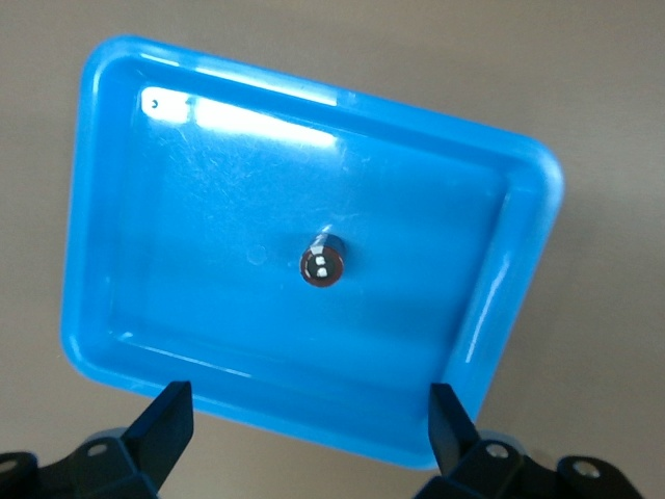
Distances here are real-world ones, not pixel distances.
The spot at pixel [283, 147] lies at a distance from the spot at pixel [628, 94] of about 24.2 cm.
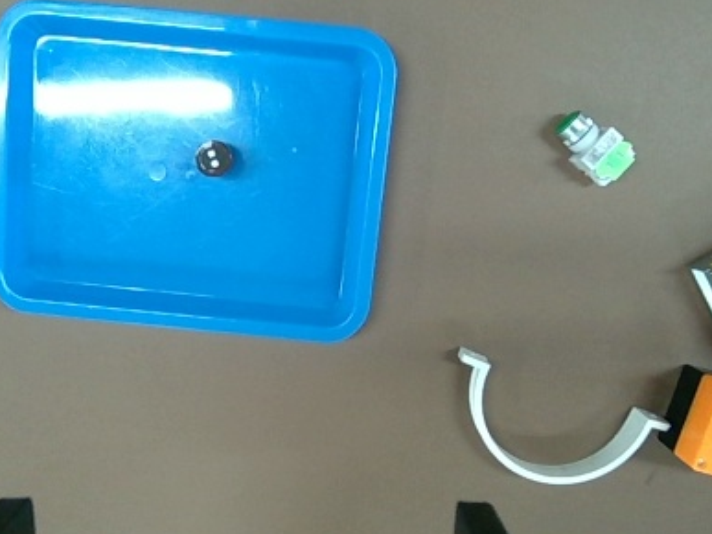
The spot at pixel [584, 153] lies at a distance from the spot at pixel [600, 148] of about 1.3 cm.
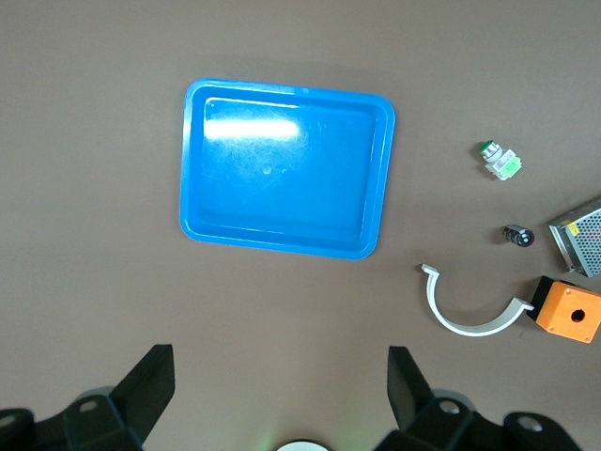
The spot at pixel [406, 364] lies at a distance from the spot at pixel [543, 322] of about 58.7 cm.
